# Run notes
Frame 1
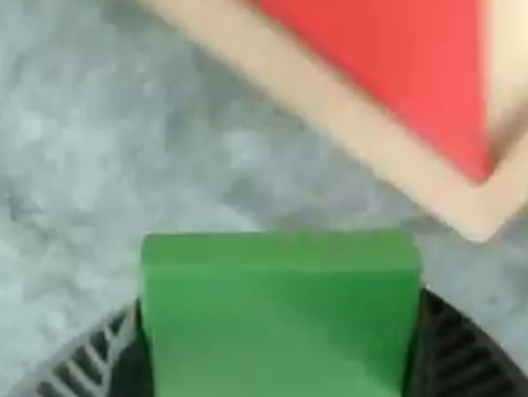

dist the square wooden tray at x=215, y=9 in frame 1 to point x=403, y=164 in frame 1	4.7 cm
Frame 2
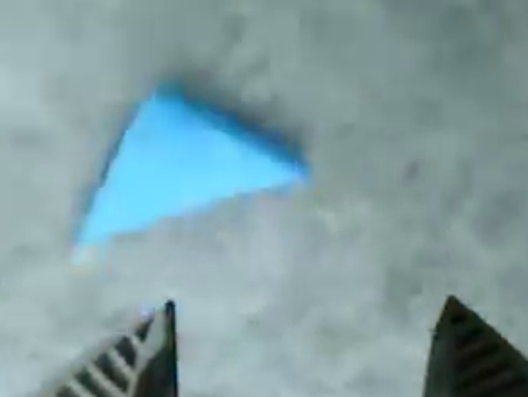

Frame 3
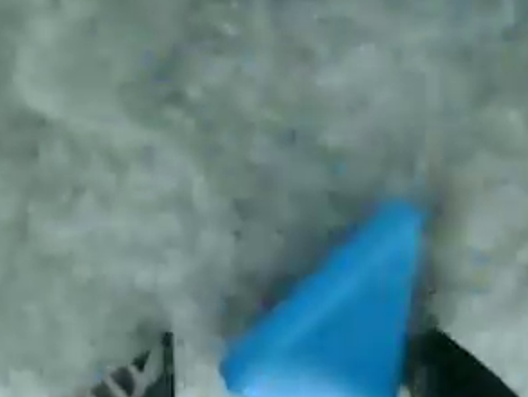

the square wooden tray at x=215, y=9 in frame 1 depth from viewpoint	14.9 cm
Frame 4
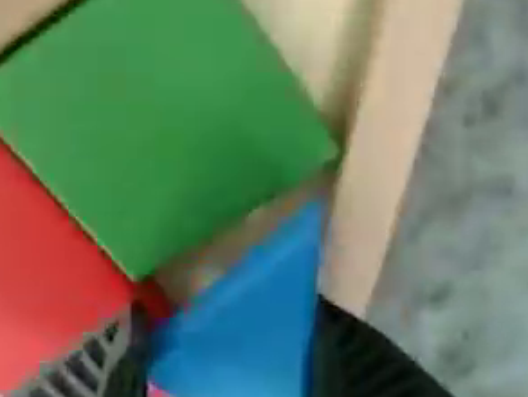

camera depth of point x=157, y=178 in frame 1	17.0 cm
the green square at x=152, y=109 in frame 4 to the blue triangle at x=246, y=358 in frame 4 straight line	3.6 cm
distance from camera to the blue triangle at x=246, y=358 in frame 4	11.2 cm
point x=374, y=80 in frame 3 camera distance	10.1 cm
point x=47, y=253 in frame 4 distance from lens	11.5 cm
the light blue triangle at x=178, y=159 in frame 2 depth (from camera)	16.0 cm
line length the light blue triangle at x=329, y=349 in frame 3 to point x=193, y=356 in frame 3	2.0 cm
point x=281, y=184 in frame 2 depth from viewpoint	16.8 cm
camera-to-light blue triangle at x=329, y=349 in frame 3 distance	10.7 cm
